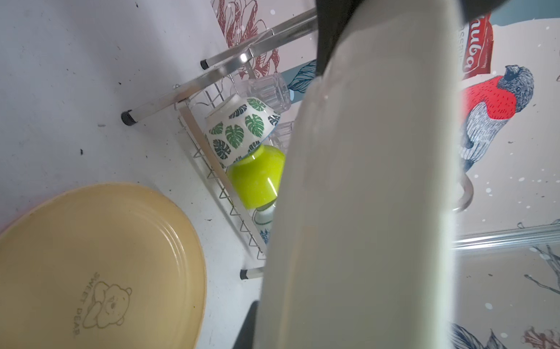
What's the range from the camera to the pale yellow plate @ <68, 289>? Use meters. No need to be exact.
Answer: ~0.19 m
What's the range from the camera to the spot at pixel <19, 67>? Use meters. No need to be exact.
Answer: ~0.21 m
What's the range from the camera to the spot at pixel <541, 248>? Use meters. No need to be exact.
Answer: ~0.71 m
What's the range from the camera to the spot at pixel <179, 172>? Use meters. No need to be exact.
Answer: ~0.35 m
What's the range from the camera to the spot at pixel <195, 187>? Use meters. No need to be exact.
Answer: ~0.38 m
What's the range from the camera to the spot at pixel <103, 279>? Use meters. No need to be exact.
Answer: ~0.22 m
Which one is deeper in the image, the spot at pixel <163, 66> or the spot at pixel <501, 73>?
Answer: the spot at pixel <501, 73>
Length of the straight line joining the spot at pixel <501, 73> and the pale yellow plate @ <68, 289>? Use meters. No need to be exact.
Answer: ~0.85 m
